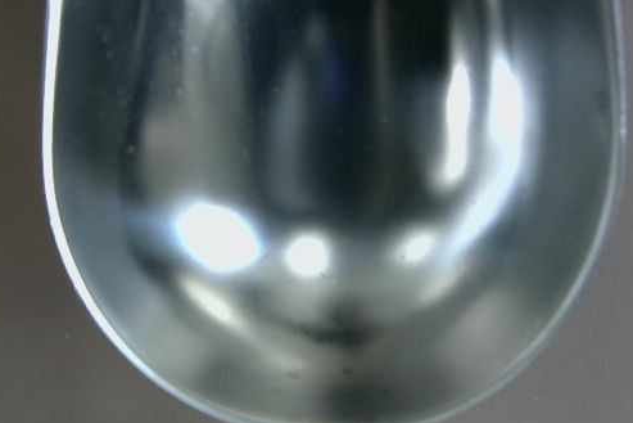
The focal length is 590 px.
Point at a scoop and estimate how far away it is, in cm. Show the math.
Location: (331, 154)
Edges: (58, 244), (598, 244)
Apparent size = 598 − 58 = 540 px
True size ≈ 11.5 cm
Distance = focal length × true size / apparent size = 590 × 11.5 / 540 = 12.6 cm
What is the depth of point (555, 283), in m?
0.124
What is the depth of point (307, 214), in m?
0.128
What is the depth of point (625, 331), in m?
0.181
